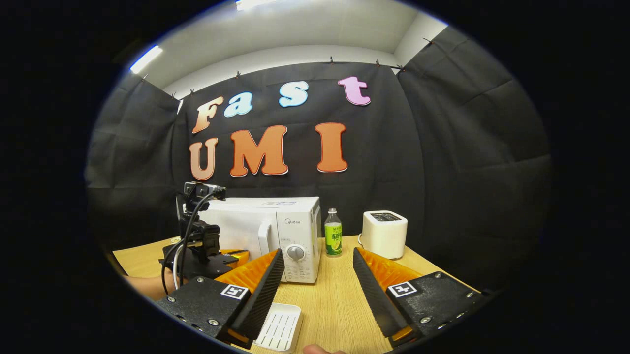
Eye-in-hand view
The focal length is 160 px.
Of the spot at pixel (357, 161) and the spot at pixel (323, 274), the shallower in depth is the spot at pixel (323, 274).
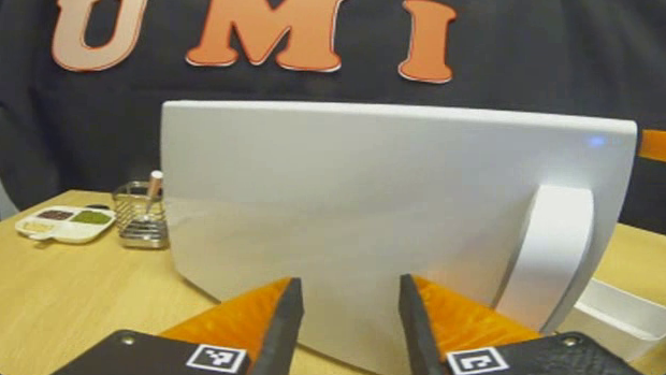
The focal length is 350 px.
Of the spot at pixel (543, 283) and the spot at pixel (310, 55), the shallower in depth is the spot at pixel (543, 283).
